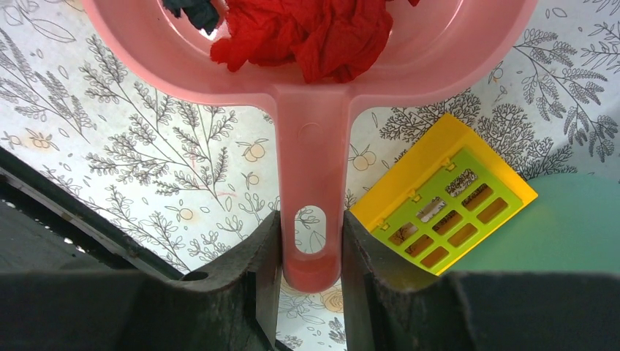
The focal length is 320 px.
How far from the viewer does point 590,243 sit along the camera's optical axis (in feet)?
0.511

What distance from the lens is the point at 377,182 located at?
0.208 metres

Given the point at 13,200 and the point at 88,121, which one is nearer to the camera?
the point at 88,121

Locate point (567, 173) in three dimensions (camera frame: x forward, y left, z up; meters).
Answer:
(0.198, -0.161, 0.003)

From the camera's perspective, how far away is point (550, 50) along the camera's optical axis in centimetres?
17.5

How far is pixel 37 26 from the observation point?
0.164 metres

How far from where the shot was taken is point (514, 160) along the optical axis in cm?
20.5

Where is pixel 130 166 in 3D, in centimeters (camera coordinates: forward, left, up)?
(20.0, 11.6, 0.8)

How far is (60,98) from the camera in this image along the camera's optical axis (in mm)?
180

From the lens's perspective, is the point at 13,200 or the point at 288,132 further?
the point at 13,200

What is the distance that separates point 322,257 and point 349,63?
0.247 feet

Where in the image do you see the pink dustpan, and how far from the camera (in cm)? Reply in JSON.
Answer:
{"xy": [310, 153], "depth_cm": 11.2}

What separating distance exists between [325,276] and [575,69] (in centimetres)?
18.5

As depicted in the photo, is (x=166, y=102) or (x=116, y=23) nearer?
(x=116, y=23)

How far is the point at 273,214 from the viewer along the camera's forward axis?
0.442 ft

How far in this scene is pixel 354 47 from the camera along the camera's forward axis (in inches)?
4.10

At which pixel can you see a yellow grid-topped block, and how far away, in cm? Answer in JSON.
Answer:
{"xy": [447, 198], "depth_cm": 17.7}

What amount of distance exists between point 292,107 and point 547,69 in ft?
0.537

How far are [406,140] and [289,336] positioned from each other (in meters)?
0.197
